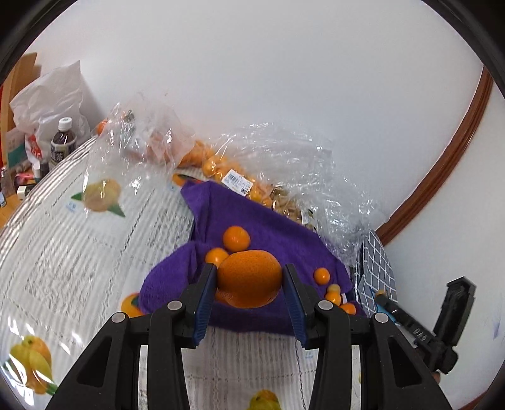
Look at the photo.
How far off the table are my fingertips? 11cm
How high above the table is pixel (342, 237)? 6cm
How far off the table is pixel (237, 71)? 22cm
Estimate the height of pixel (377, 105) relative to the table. 39cm
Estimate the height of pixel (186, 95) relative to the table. 11cm
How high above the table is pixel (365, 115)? 34cm
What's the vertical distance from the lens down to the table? 21cm
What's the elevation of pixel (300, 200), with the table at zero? 6cm
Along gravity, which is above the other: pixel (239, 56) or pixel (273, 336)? pixel (239, 56)
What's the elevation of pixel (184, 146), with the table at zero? 5cm
